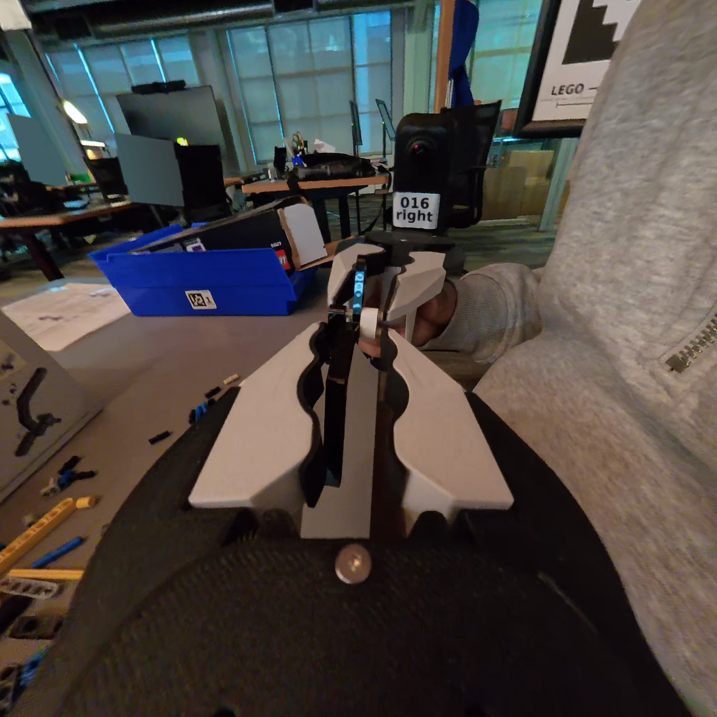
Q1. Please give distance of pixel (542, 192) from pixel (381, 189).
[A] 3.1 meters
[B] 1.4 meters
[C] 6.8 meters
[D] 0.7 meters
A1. [A]

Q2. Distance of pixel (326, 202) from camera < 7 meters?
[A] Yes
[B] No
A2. [A]

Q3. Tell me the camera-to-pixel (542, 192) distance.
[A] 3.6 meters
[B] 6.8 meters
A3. [A]

